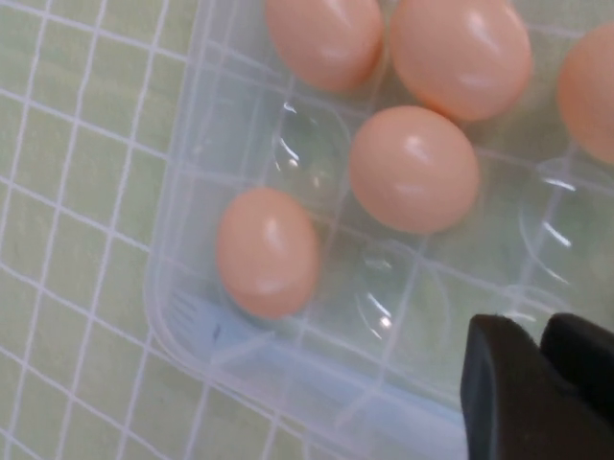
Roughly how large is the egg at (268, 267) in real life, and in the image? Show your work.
Real span ≈ 5.2 cm
Edges: (268, 188), (268, 317)
Span in the image = 317 − 188 = 129 px
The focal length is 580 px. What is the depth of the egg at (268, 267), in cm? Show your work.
Distance from the camera = focal length × real span / span in the image = 580 × 5.2 / 129 = 23.4 cm
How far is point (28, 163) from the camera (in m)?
0.327
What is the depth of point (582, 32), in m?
0.207
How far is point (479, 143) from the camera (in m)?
0.226
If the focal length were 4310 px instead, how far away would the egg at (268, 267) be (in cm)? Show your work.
Distance from the camera = focal length × real span / span in the image = 4310 × 5.2 / 129 = 173.7 cm
